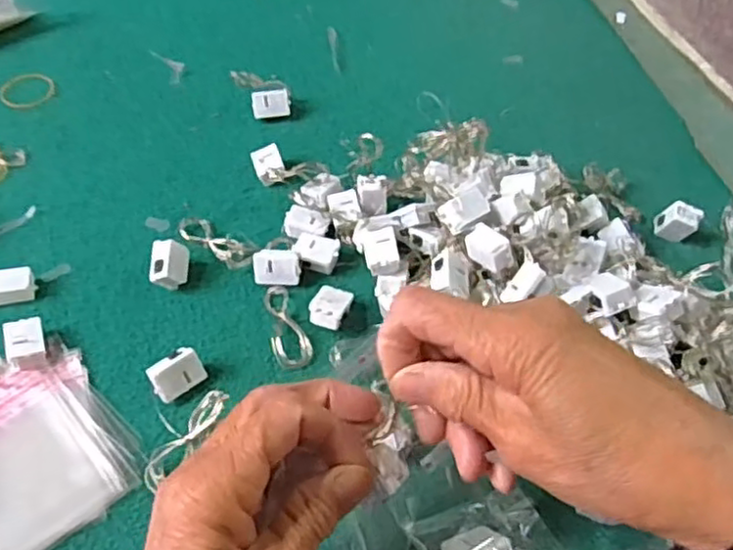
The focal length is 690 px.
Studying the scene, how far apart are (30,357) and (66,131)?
0.682 ft

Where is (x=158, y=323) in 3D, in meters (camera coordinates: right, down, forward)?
(-0.123, 0.029, 0.406)

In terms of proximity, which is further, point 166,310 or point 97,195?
point 97,195

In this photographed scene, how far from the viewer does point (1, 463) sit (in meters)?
0.345

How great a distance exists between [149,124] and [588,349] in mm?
399

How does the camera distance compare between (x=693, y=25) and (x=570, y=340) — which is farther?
(x=693, y=25)

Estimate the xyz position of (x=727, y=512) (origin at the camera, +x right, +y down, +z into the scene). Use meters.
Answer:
(0.110, 0.072, 0.208)

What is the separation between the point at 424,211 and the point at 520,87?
194 millimetres

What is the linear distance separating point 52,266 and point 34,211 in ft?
0.183

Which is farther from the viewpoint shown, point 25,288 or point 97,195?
point 97,195

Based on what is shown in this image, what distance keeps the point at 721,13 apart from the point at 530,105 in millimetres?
1430

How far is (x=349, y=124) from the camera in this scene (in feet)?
1.717

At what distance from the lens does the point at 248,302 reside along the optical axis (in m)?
0.414

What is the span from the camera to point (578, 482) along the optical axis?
0.226 meters

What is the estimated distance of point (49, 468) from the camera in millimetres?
343

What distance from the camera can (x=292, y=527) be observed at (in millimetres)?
239

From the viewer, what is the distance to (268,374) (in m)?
0.384

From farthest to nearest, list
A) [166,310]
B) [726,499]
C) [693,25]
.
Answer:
1. [693,25]
2. [166,310]
3. [726,499]

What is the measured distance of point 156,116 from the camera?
52.5cm

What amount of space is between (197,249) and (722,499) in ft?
1.069

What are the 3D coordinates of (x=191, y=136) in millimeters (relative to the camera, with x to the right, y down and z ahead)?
(-131, -103, 513)

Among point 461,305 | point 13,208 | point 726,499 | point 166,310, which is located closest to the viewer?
point 726,499

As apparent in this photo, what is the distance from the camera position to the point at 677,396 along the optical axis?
22.9 centimetres
